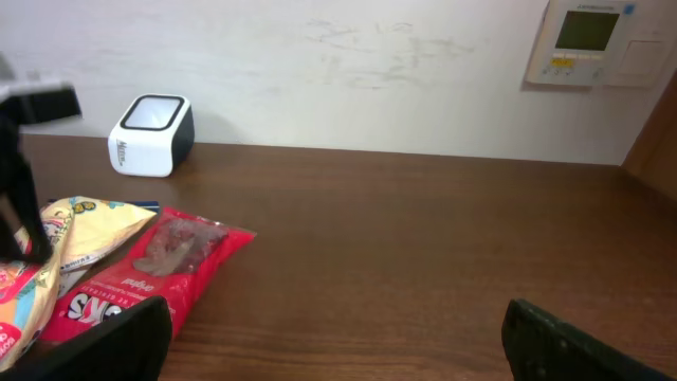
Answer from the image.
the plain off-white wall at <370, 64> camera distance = 56.1 cm.
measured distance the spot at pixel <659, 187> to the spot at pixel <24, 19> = 106.5 cm.
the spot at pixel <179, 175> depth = 51.3 cm.
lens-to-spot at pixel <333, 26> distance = 53.3 cm.
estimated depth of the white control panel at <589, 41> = 54.4 cm.
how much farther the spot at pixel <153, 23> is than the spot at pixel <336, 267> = 16.8 cm.
